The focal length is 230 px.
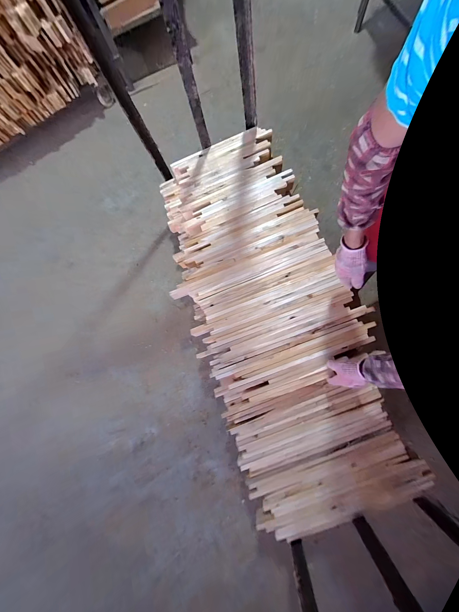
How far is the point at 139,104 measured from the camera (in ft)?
4.67

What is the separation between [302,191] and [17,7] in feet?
4.71

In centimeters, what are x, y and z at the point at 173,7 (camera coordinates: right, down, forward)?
(-14.1, -74.8, 57.0)

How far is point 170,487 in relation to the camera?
3.320 feet

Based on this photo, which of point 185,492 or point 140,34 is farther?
point 140,34

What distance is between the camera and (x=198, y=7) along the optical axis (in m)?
1.44

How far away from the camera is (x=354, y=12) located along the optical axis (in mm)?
1228

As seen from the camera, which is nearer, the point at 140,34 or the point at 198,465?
the point at 198,465

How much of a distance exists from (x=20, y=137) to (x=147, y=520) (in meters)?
2.08

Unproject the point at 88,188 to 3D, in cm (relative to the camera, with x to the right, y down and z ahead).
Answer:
(-82.3, -68.4, 133.0)

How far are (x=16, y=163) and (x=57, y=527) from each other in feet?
6.92

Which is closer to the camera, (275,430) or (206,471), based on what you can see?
(275,430)

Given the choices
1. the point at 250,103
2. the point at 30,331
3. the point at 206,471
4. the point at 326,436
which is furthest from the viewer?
the point at 30,331

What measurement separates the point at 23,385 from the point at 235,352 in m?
1.22

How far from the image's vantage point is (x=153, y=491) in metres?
1.01

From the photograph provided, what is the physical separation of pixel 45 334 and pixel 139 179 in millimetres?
1031

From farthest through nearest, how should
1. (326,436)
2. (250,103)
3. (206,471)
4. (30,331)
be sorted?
(30,331)
(206,471)
(250,103)
(326,436)

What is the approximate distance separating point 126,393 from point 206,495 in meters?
0.58

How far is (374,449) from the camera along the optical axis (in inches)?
28.56

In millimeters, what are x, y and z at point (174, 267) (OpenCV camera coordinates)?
(-291, -202, 1201)

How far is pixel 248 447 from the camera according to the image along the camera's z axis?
77.8 cm

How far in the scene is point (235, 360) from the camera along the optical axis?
77.5cm

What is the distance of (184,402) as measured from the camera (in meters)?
1.08
